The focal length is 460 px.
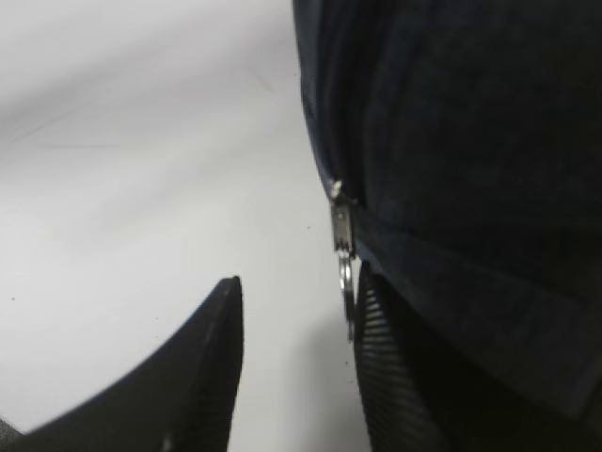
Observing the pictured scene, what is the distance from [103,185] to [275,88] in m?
0.111

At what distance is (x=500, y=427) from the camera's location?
0.060 metres

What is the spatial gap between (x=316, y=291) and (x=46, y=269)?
0.133m

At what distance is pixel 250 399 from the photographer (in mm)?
167

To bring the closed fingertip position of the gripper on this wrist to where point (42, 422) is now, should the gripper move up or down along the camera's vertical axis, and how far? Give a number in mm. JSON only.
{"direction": "down", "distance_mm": 56}

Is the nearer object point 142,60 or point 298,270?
point 298,270

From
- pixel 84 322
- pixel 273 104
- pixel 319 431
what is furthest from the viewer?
pixel 273 104

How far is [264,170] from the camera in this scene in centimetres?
23.4

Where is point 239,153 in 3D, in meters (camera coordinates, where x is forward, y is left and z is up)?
(0.246, 0.034, 0.029)

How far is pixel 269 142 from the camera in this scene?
9.68 inches

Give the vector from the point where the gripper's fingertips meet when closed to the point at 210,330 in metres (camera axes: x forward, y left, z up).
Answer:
(-0.032, 0.017, 0.002)

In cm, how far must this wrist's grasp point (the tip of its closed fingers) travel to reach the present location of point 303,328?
6.2

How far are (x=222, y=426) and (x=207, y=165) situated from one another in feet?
0.550

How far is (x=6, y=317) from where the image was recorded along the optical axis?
21.1 centimetres

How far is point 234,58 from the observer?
0.983ft

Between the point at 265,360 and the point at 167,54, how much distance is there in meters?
0.231

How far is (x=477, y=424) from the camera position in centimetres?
6.1

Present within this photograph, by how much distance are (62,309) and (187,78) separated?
0.522ft

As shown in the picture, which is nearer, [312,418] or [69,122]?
[312,418]

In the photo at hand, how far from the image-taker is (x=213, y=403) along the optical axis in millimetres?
86

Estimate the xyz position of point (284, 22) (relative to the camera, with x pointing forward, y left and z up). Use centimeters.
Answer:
(31.4, 1.3, 12.6)

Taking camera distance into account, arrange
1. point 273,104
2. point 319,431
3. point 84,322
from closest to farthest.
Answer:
1. point 319,431
2. point 84,322
3. point 273,104

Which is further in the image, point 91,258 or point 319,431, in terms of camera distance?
point 91,258

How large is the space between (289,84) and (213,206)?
93mm

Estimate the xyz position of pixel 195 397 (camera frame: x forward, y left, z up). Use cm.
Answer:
(7.0, 1.6, -2.8)

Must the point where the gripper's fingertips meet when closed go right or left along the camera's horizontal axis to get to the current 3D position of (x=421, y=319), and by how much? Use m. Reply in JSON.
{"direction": "right", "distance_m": 0.025}

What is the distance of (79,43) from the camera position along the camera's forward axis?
1.150 feet
